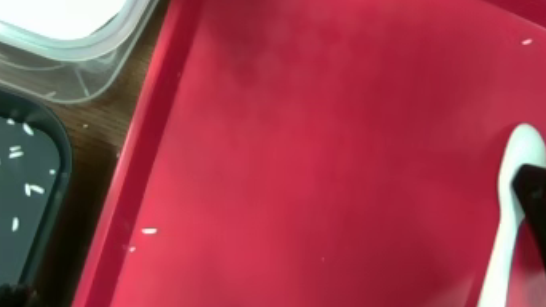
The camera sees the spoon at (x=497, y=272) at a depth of twenty-nine centimetres.
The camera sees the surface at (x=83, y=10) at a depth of twenty-two centimetres.
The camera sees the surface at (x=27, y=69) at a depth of twenty-three centimetres.
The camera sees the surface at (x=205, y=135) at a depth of twenty-five centimetres.
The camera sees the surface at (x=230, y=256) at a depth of twenty-five centimetres.
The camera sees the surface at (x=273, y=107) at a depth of twenty-six centimetres.
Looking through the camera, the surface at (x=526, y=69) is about thirty centimetres away.
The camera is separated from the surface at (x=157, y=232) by twenty-five centimetres.
